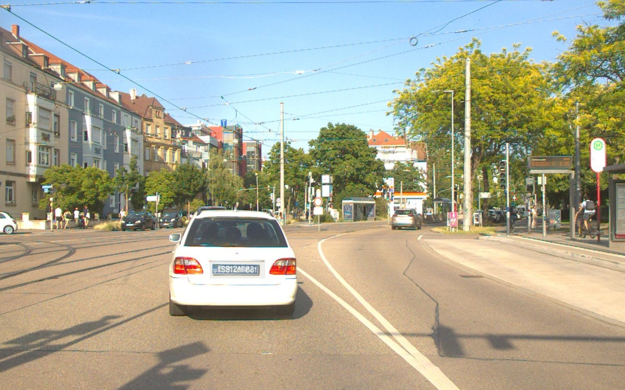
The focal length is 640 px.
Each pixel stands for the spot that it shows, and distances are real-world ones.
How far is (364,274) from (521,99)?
3287cm

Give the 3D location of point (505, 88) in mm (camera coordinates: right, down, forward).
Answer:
(13676, -7249, 45638)

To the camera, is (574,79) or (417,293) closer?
(417,293)

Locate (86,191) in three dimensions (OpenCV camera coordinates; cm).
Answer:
(-2004, -34, 5620)

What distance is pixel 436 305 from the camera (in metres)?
10.5

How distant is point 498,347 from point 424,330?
3.94ft

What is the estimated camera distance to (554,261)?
57.7 ft

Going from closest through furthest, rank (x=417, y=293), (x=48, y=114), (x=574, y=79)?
(x=417, y=293) < (x=574, y=79) < (x=48, y=114)

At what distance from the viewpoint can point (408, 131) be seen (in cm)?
4819

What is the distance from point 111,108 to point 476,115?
49.1 metres

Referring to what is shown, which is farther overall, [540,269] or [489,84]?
[489,84]

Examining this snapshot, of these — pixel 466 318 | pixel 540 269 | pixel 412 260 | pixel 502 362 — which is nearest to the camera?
pixel 502 362

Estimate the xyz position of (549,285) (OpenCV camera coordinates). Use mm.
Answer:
(4739, 1727, 12814)

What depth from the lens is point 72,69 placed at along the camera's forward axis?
260 ft

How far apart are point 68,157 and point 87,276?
55.9 metres

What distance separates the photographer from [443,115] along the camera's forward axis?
45.5 metres

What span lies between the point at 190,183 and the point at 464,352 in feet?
242

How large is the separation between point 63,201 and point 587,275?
50814mm

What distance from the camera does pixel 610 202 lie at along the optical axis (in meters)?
20.4

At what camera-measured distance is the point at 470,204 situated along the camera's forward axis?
1979 inches

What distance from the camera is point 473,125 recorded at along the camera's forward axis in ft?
149

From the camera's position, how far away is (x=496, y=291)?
477 inches

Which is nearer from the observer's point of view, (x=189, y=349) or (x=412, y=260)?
(x=189, y=349)
